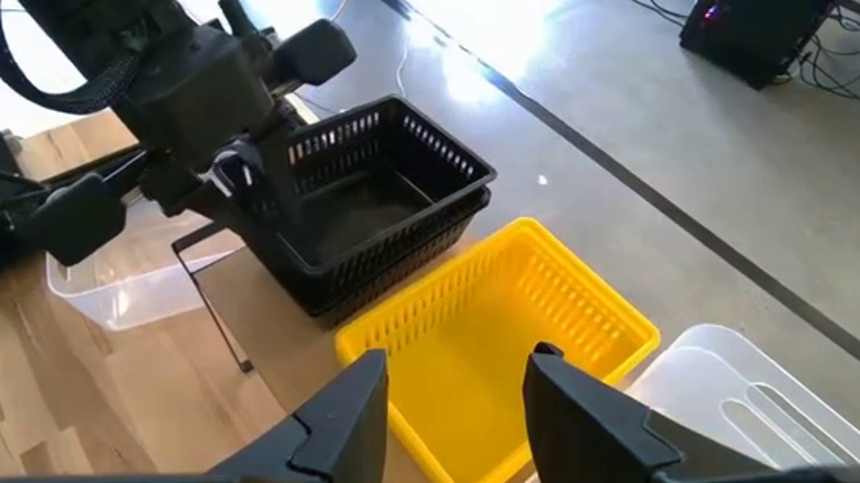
<question>how far ahead along the gripper direction is the black basket at (393, 180)</question>
<answer>About 36.9 cm, forward only.</answer>
<question>After going 50 cm forward, am I still short of the yellow basket at (515, 296)?</question>
<answer>no</answer>
<question>Sideways distance, fingertips to the yellow basket at (515, 296)?</question>
<answer>6.4 cm to the right, approximately.</answer>
<question>Is the black basket at (393, 180) left or right of the gripper, and by how much?</question>
<answer>Maybe 2.7 cm to the left.</answer>
